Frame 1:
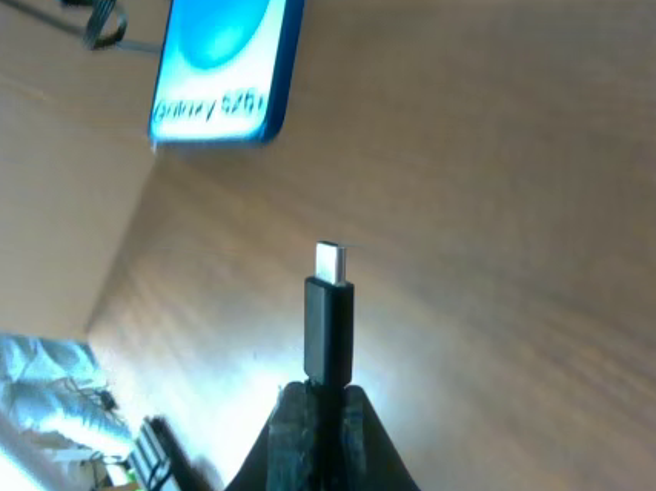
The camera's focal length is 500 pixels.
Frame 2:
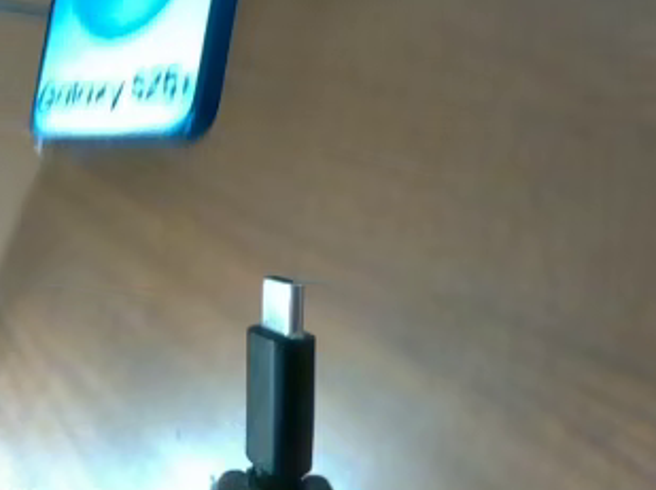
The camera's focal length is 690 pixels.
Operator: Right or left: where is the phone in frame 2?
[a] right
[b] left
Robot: b
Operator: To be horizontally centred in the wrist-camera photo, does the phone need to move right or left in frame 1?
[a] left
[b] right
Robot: b
